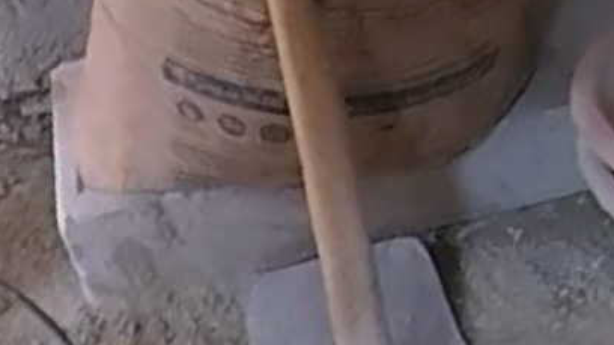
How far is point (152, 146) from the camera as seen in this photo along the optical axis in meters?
0.69

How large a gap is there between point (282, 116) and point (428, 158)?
0.11 metres

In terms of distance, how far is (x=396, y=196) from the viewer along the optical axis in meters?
0.79

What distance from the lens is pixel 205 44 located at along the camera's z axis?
0.61 meters

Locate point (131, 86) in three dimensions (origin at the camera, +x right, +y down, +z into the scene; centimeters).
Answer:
(-11.5, -5.7, 68.2)

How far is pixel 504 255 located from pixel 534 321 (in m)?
0.07

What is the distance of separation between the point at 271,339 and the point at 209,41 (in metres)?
0.26

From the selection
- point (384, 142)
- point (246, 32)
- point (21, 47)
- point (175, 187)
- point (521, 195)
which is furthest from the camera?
point (21, 47)

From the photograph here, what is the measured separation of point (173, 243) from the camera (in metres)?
0.77

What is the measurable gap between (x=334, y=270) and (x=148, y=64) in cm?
19.2

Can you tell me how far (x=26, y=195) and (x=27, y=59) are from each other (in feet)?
0.51

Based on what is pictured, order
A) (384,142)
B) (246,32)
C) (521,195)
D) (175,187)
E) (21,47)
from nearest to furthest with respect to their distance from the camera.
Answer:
(246,32), (384,142), (175,187), (521,195), (21,47)

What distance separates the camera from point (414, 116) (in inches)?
25.45

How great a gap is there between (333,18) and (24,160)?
45.8 centimetres

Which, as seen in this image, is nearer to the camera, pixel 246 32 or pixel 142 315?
pixel 246 32

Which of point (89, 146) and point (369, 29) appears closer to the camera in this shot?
point (369, 29)

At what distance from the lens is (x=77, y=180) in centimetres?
74.8

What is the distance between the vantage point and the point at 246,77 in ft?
2.01

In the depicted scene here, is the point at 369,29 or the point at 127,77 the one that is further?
the point at 127,77

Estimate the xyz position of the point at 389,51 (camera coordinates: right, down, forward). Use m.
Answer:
(0.050, -0.073, 0.612)

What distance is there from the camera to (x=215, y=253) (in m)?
0.79

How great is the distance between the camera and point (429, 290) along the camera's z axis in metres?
0.76

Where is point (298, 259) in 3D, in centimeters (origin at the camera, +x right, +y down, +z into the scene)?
(-0.6, 6.9, 79.5)
